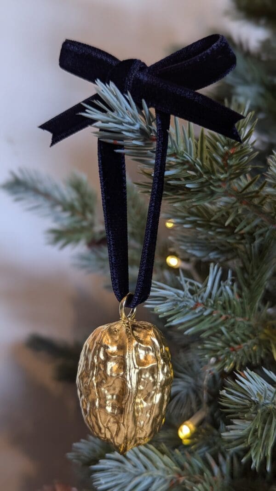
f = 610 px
grip width for the gold walnut ornament near (x=125, y=380): 3.0 cm.
approx. length of the bow loop near (x=197, y=63): 2.7 cm.
the gold walnut ornament near (x=125, y=380) end-to-end length: 5.1 cm.
